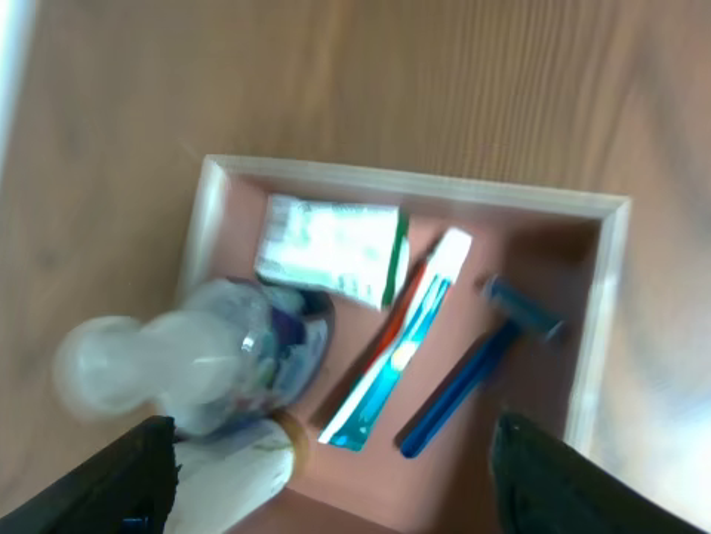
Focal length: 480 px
- If this image is rotated 90 degrees clockwise, would the toothbrush at (397, 361) end up below or above the gripper?
= below
- If rows were numbered upward starting from the bottom edge, which of the toothbrush at (397, 361) or the green-and-white packet at (332, 248) would be in a higher-numbered row?
= the green-and-white packet
- Starting at the blue razor at (476, 377) in the picture, which horizontal direction leads toward the green-and-white packet at (332, 248), left or right?
= left
